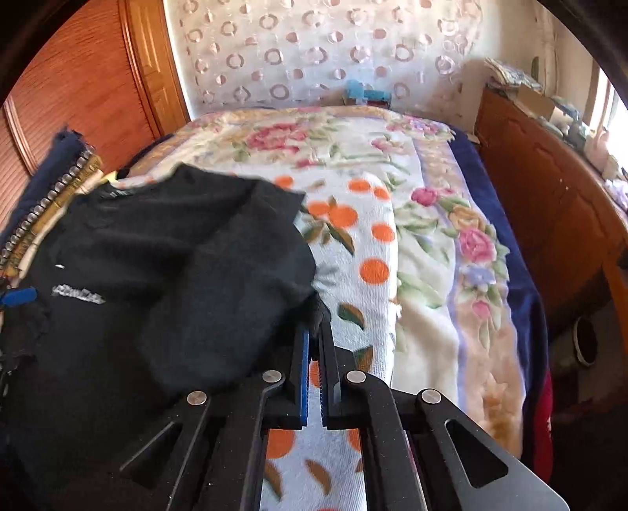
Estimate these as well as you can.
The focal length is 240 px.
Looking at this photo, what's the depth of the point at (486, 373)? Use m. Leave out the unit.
0.334
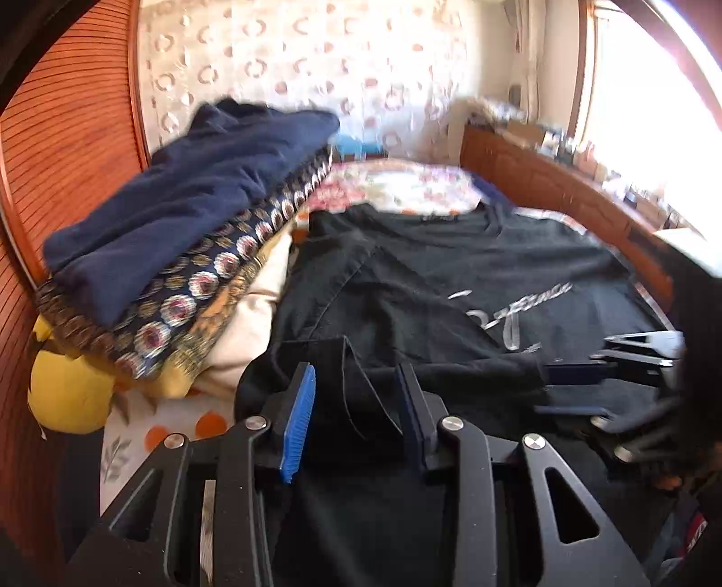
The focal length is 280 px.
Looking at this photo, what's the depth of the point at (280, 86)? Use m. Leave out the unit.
1.303
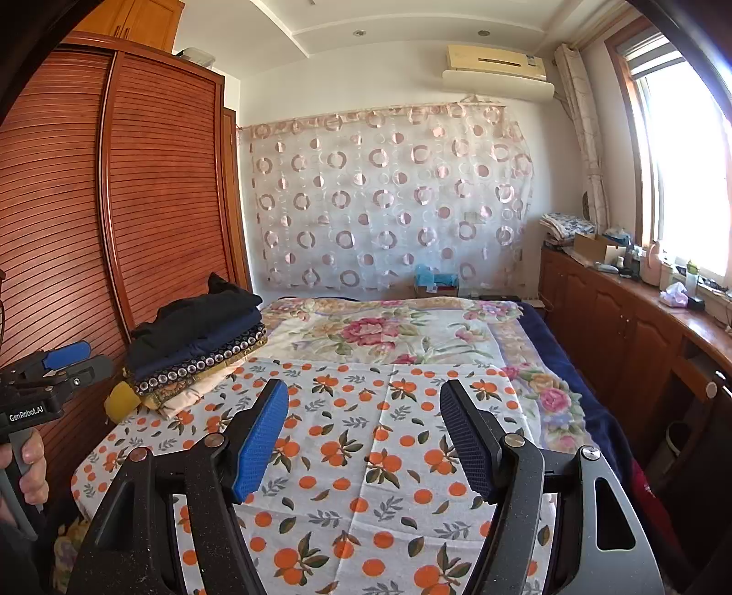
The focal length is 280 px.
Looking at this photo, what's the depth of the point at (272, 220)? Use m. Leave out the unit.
2.188
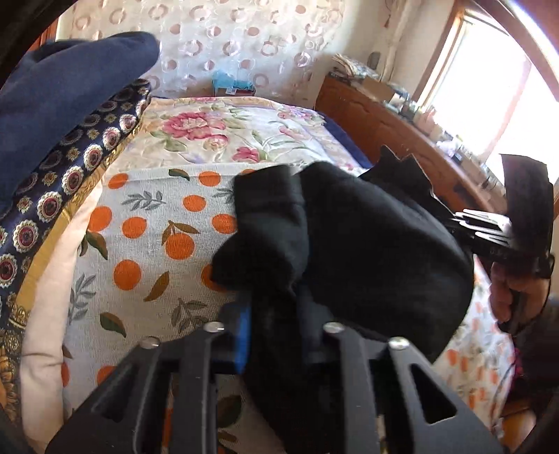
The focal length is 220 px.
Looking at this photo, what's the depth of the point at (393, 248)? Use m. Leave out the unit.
0.121
